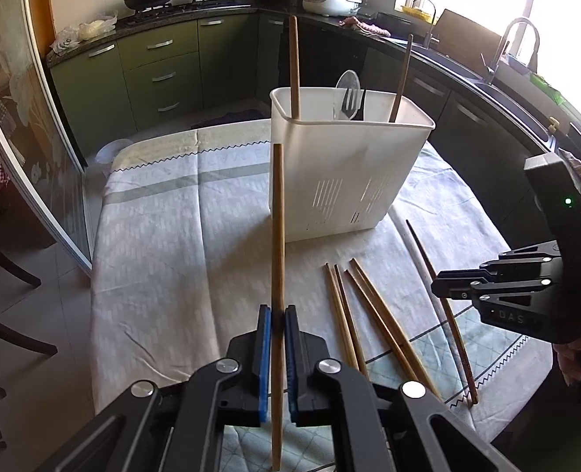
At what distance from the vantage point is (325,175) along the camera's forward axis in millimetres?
228

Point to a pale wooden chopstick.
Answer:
[277,224]

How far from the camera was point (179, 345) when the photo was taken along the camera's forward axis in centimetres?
22.6

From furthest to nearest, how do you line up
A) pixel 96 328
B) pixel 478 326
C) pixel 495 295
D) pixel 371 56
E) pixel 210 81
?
pixel 210 81 → pixel 371 56 → pixel 478 326 → pixel 96 328 → pixel 495 295

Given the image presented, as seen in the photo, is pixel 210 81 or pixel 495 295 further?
pixel 210 81

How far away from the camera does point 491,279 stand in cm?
18.2

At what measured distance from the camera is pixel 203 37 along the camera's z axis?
1.219 metres

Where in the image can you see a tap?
[533, 59]

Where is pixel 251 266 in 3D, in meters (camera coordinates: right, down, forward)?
(-0.042, 0.032, 0.285)

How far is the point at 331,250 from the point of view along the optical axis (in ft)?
1.010

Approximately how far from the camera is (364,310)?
26.9 centimetres

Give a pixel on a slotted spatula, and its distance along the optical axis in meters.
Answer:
[352, 100], 0.232 meters

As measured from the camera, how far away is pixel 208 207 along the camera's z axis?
0.327 m

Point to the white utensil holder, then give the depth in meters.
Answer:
(344, 171), 0.230 meters

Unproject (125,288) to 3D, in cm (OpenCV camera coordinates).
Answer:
(-17.9, 5.6, 25.1)

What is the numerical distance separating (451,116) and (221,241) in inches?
35.19

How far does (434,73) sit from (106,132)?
1741 millimetres

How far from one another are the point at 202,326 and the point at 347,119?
0.811ft

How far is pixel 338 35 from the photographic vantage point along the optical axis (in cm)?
95.1

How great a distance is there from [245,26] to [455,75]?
4.164ft

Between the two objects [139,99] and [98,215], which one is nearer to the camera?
[98,215]
